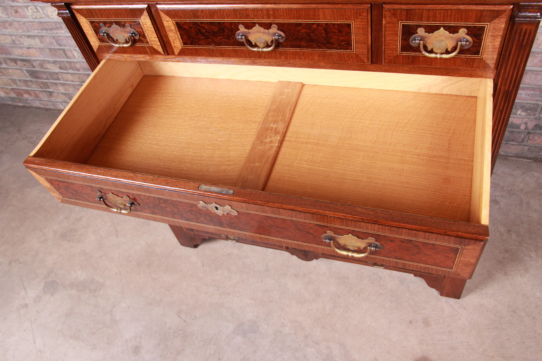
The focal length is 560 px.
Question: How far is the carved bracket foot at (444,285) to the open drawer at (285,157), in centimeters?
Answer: About 50.9 centimeters.

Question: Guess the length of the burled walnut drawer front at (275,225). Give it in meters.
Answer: About 0.879 meters.

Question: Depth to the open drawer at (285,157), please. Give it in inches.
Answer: About 49.1 inches.

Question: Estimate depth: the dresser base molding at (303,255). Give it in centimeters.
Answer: About 145.4 centimeters.

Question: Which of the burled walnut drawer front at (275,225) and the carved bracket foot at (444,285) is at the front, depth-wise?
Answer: The burled walnut drawer front.

